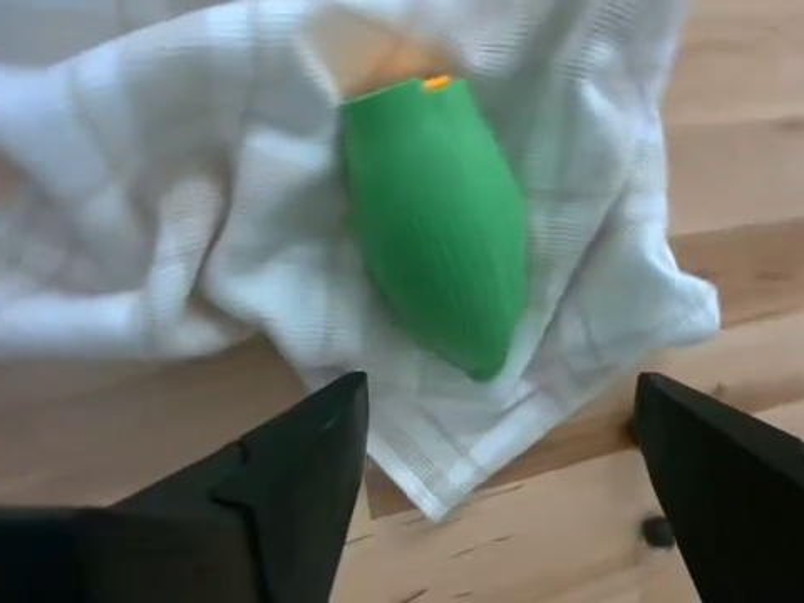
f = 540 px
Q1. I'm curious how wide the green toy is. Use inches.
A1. 2 inches.

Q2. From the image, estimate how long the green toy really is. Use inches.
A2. 3 inches.

